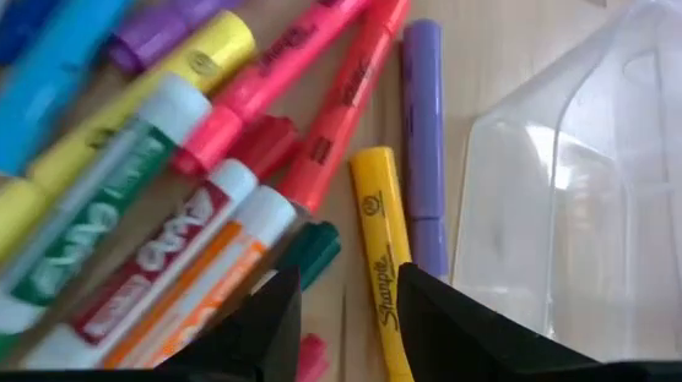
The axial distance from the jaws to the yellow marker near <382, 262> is 0.053 metres.
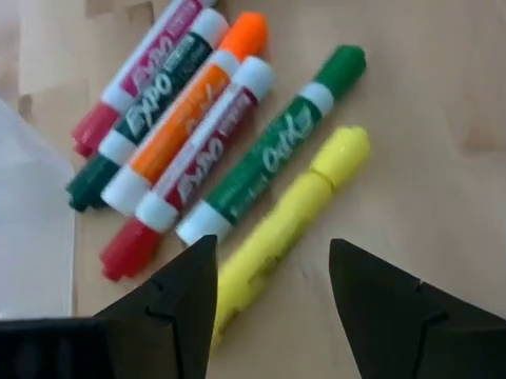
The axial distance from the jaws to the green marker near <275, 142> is 0.051 metres.
